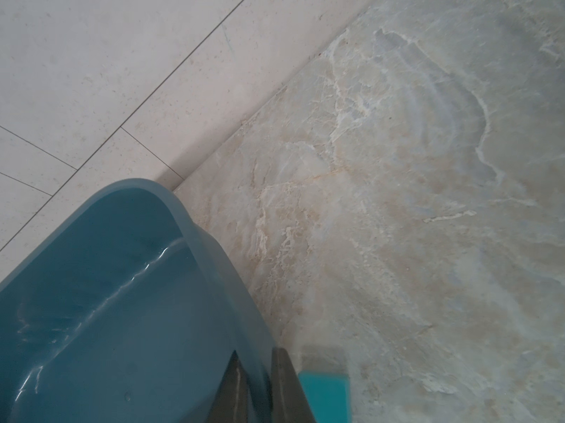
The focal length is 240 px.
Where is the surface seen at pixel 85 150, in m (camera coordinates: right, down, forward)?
(-0.184, -0.053, 0.207)

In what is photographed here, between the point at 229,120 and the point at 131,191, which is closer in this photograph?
the point at 131,191

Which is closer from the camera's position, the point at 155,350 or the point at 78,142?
the point at 155,350

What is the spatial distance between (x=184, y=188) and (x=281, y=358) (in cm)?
21.8

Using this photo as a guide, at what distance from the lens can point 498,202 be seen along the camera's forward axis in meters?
0.16

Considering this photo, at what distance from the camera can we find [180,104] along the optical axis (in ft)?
0.75

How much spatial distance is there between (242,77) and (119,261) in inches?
7.87

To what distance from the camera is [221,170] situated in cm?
24.9

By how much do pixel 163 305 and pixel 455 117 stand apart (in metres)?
0.25

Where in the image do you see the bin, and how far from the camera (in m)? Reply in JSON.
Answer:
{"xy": [96, 274], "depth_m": 0.170}

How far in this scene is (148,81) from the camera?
20.3 cm

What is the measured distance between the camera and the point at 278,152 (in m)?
0.23

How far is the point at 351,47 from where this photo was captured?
0.24 meters

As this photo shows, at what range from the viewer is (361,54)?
0.776 feet

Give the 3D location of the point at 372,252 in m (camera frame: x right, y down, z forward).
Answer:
(0.061, 0.027, 0.169)

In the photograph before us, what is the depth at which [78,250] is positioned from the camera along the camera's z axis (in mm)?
149

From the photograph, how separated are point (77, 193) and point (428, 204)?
31.3cm

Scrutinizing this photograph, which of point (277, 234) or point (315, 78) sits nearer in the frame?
point (277, 234)
